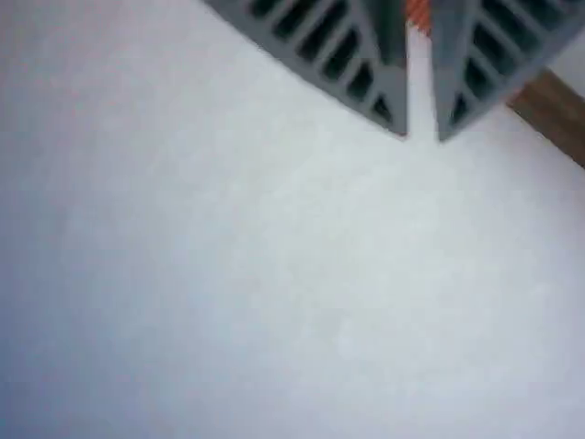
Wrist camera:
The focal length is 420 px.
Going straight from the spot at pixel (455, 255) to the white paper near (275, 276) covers 8 centimetres.
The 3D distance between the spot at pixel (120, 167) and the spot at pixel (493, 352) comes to 17 centimetres.
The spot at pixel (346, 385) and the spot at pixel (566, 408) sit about 9 centimetres from each other.
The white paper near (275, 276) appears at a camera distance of 17 centimetres.
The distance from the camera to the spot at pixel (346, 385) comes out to 16 centimetres.
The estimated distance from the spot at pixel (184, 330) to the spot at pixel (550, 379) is 14 centimetres.
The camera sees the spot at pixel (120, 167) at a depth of 18 centimetres.
